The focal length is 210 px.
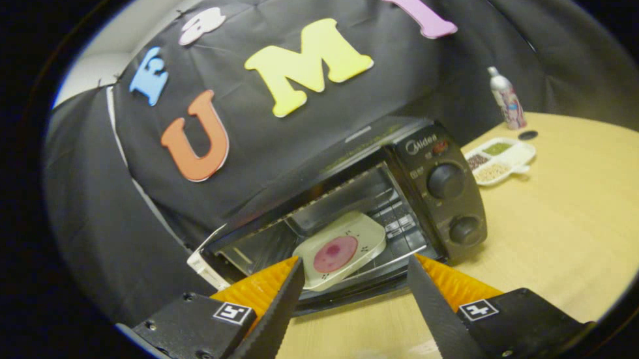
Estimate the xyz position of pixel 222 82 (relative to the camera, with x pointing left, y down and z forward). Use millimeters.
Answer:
(373, -398, 643)

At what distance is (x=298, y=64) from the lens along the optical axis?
622 millimetres

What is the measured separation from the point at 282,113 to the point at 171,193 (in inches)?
23.07

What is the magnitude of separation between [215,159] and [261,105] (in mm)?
277

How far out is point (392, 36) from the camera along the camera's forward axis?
0.54 metres

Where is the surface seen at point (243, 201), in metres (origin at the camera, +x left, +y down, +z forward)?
(0.286, 0.092, 0.751)

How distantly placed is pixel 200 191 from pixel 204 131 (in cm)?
25.5

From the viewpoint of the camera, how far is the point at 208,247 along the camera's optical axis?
0.816ft

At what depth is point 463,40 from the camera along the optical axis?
0.49m

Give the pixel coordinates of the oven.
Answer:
(389, 199)

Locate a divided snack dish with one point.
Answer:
[500,161]

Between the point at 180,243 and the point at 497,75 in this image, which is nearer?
the point at 497,75

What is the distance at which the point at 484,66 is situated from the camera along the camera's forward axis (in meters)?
0.51

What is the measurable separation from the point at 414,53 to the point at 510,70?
472 mm

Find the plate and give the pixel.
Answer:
(340,251)

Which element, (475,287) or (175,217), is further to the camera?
(175,217)

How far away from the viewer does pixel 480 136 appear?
23.80 inches

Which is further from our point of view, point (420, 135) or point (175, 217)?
point (175, 217)

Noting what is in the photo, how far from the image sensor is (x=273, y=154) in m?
0.71

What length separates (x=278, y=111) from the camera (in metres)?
0.67

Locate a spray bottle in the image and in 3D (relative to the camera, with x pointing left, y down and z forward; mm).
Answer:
[506, 99], at (-510, -262, 370)
